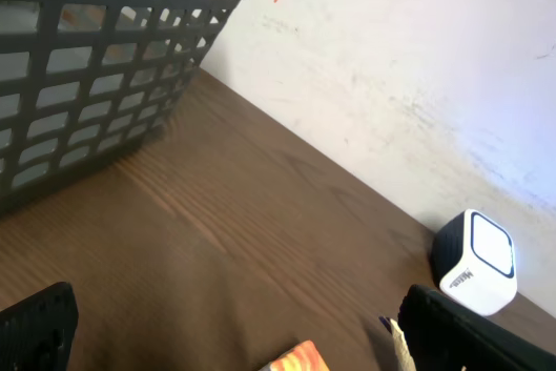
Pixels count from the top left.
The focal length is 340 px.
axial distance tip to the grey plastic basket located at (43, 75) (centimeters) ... 9.7
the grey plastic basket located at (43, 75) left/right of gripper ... left
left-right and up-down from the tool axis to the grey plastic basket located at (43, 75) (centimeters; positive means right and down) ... [-9.2, -4.7]
